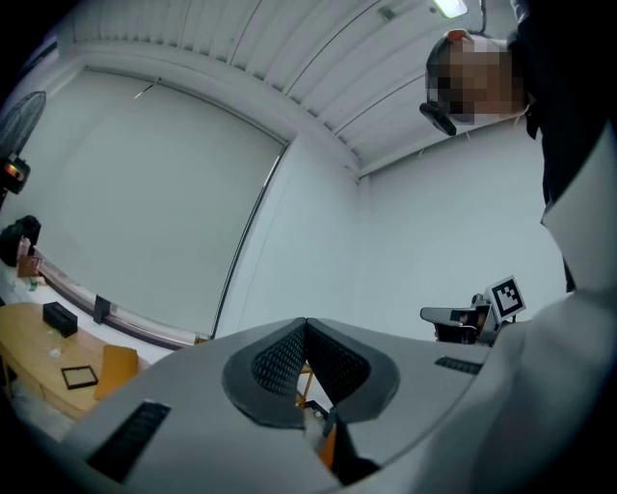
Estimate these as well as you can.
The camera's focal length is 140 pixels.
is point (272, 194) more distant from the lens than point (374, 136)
no

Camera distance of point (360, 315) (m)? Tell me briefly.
Point (360, 315) sits about 1.200 m away.

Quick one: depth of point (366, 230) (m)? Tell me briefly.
Around 1.468 m.

